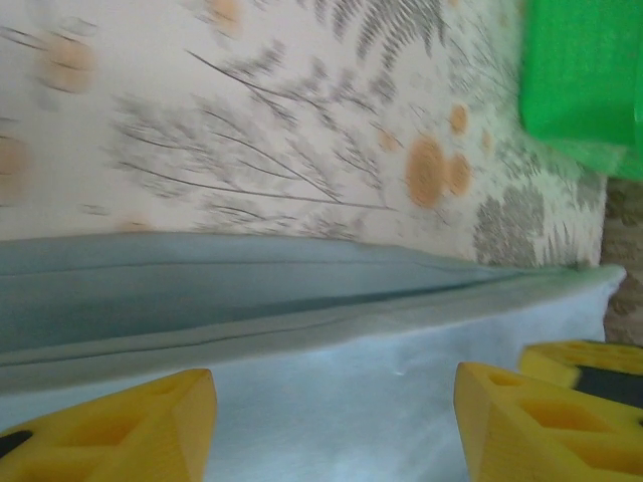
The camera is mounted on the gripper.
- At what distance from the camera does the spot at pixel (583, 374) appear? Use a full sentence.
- The range from the camera to the spot at pixel (583, 374) is 19.2 cm.
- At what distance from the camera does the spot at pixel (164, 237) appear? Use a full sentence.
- The range from the camera to the spot at pixel (164, 237) is 14.2 cm.
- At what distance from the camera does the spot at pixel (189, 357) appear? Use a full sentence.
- The range from the camera to the spot at pixel (189, 357) is 14.6 cm.
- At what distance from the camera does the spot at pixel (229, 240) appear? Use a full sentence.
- The range from the camera to the spot at pixel (229, 240) is 16.0 cm.
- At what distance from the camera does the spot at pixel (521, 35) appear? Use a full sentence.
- The range from the camera to the spot at pixel (521, 35) is 33.5 cm.
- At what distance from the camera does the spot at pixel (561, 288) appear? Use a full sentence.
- The range from the camera to the spot at pixel (561, 288) is 34.9 cm.
